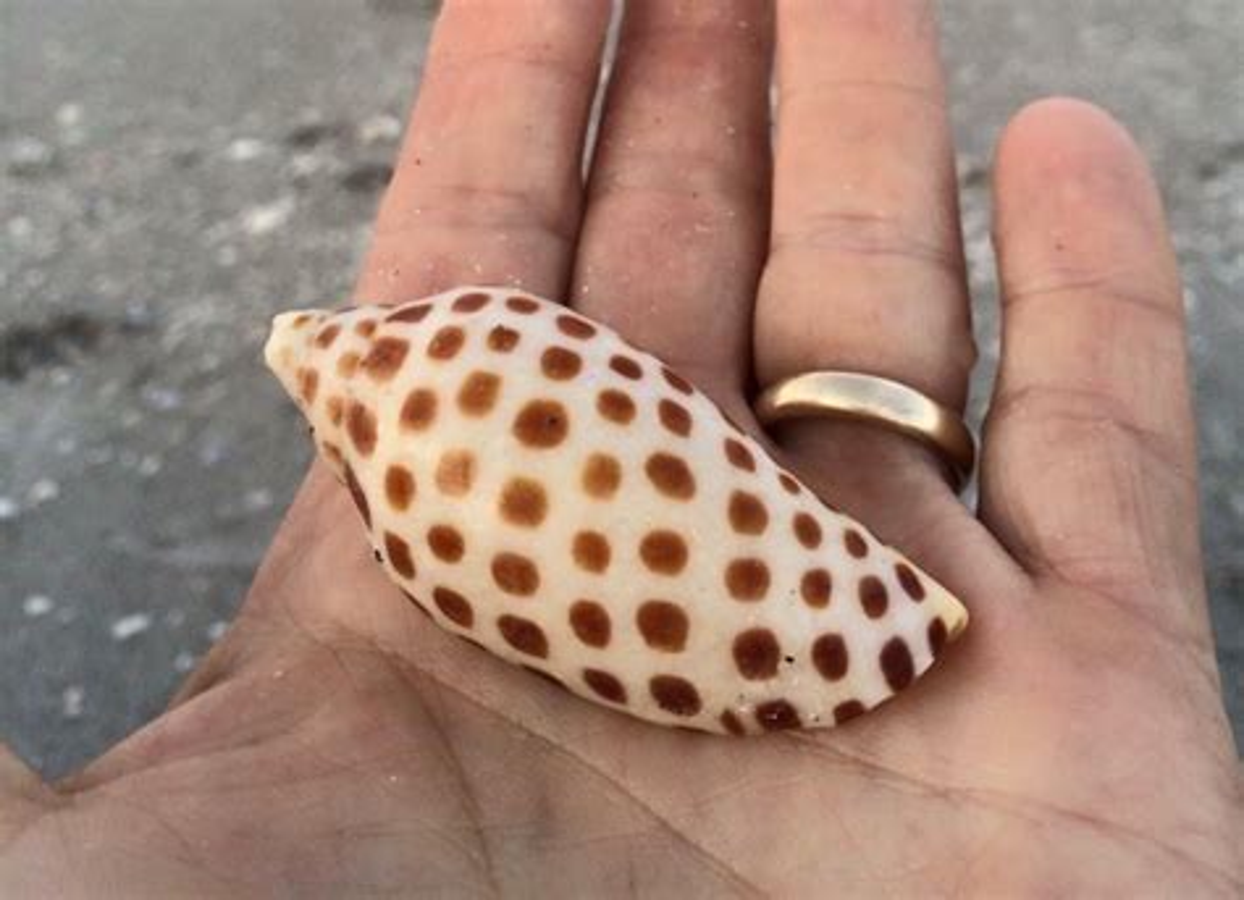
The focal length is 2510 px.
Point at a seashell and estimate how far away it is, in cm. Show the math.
Location: (602, 515)
Opposite edges: (276, 331), (906, 683)
Apparent size = sqrt((906 - 276)^2 + (683 - 331)^2) = 722 px
Physical size ≈ 6.7 cm
Distance from the camera = focal length * physical size / apparent size = 2510 * 6.7 / 722 = 23.3 cm
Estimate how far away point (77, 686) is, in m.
0.309
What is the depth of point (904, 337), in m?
0.268
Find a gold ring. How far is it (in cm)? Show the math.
Location: (875, 410)
Opposite edges: (775, 384), (974, 442)
Apparent size = sqrt((974 - 775)^2 + (442 - 384)^2) = 207 px
Physical size ≈ 2.2 cm
Distance from the camera = focal length * physical size / apparent size = 2510 * 2.2 / 207 = 26.7 cm
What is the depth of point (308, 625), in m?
0.246
